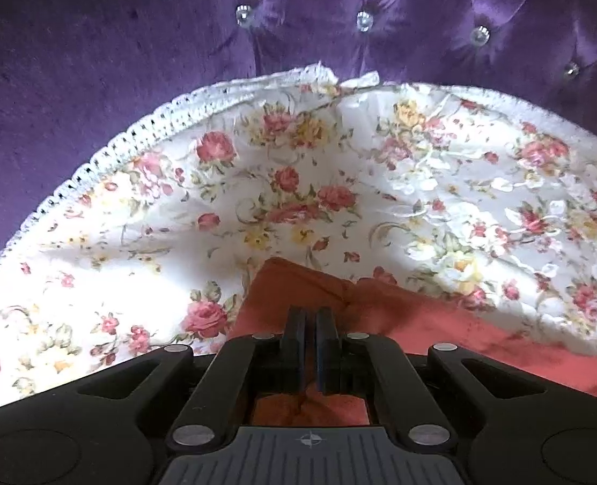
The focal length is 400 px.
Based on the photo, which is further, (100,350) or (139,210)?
(139,210)

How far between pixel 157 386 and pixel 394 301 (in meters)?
0.109

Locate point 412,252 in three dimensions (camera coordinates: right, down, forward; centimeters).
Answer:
(6.5, 0.6, 22.4)

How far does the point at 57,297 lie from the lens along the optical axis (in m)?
0.187

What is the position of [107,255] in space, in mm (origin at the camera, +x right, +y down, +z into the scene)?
(-103, 8, 197)

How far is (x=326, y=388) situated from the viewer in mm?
99

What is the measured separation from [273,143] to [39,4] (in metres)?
0.180

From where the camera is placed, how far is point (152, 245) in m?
0.208

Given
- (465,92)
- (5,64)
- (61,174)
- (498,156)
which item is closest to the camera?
(5,64)

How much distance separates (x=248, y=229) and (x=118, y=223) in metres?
0.076

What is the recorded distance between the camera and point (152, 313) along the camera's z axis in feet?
0.622

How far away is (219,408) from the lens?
69 mm

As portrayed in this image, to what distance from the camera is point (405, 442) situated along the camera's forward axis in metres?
0.058

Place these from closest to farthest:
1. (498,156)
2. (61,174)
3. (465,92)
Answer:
(61,174) < (498,156) < (465,92)

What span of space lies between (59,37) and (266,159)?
156mm

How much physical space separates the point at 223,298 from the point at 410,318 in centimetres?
9.3

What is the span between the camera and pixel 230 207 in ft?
0.751

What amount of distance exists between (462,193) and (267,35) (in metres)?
0.208

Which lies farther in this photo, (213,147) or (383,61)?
(383,61)

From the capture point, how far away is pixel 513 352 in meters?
0.155

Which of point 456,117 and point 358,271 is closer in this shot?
point 358,271

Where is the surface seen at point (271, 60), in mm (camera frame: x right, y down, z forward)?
(-25, -158, 323)

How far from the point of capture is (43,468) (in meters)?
0.046
